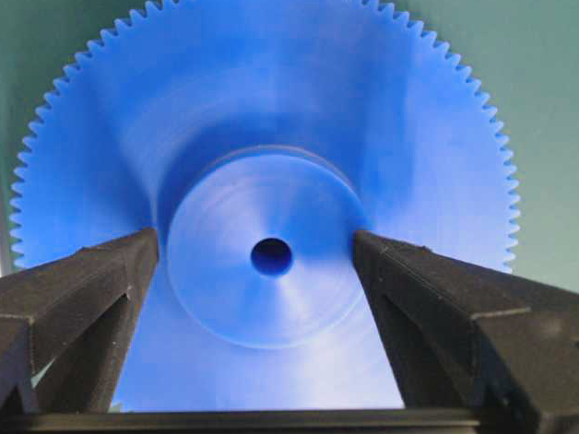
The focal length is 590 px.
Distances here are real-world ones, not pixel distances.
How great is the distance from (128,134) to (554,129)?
0.459 ft

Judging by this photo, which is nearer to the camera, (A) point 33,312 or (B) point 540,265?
(A) point 33,312

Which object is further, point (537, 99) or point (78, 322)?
point (537, 99)

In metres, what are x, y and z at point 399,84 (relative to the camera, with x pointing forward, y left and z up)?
(0.177, -0.033, 0.040)

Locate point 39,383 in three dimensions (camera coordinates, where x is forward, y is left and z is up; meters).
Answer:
(0.127, 0.055, -0.037)

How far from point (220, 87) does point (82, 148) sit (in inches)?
1.82

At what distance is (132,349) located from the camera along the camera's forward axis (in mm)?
195

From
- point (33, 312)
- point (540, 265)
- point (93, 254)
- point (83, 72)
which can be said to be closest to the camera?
point (33, 312)

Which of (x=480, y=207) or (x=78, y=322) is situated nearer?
(x=78, y=322)

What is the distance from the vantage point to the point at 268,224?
0.581 feet

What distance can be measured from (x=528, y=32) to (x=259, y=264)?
4.46 inches

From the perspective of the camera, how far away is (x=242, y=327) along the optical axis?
7.29 inches

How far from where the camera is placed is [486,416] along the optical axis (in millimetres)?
89

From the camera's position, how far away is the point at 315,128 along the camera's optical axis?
0.589 ft

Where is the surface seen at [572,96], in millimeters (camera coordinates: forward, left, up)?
(195, -94, 40)

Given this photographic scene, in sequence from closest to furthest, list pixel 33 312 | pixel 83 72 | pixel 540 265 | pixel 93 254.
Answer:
pixel 33 312
pixel 93 254
pixel 83 72
pixel 540 265

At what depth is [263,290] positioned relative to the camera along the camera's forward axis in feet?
0.598

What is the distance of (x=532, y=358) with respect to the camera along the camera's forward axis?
8.9cm

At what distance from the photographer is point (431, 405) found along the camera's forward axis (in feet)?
0.404

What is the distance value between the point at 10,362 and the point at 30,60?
0.121 meters

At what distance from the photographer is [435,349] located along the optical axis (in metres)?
0.133

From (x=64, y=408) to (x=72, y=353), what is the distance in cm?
1.4
